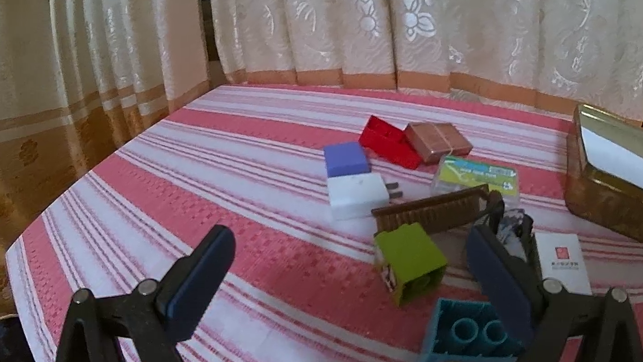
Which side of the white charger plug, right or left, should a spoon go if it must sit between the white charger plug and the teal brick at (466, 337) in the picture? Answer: right
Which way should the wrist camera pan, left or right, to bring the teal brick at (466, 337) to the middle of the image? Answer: right
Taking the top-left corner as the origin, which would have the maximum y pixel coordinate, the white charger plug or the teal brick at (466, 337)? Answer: the teal brick
